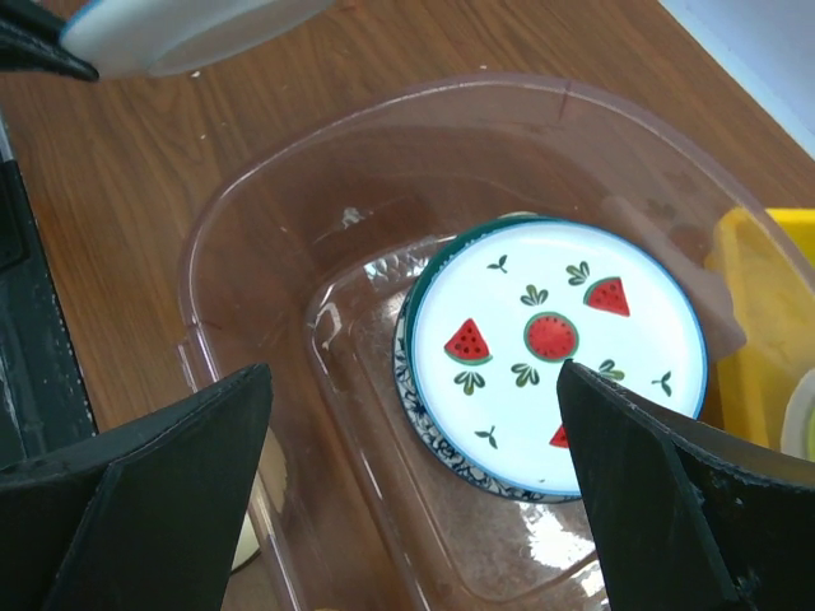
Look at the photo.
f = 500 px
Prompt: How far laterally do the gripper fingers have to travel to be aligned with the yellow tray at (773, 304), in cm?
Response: Right by 21.5cm

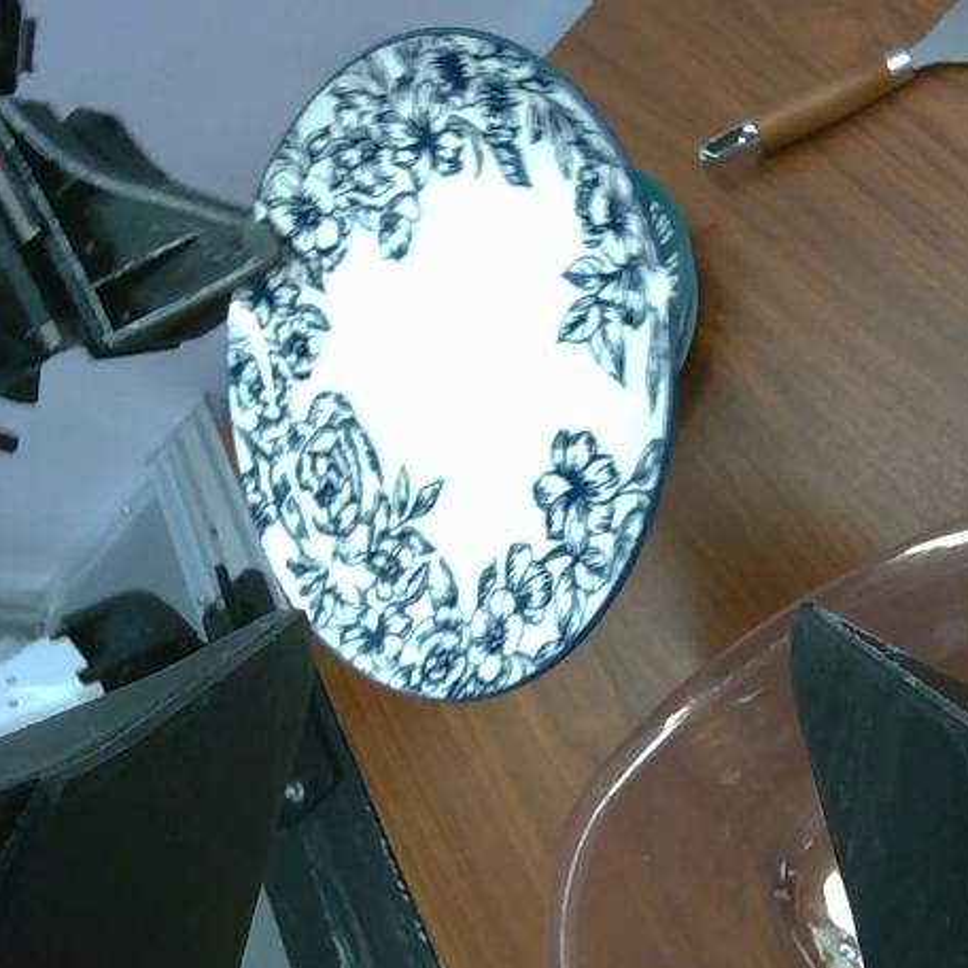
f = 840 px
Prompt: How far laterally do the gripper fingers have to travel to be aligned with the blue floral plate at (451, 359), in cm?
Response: Left by 3.4cm

